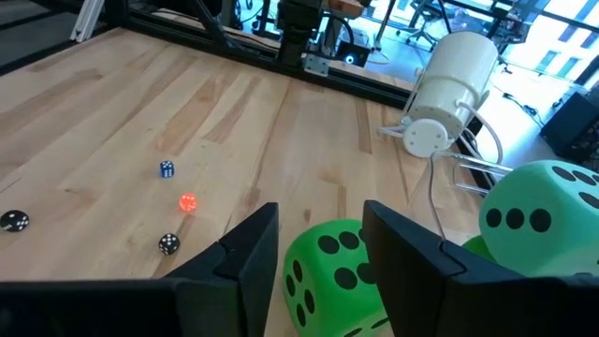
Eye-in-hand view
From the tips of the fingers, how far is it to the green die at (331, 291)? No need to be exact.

12 centimetres

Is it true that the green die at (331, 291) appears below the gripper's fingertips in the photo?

Yes

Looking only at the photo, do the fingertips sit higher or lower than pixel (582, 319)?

Higher

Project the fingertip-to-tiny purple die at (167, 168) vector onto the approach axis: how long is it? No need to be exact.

23 centimetres

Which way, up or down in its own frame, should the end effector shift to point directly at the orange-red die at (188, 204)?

Down

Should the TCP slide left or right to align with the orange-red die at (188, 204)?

Left

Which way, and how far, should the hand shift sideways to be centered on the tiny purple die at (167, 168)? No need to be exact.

16 centimetres to the left

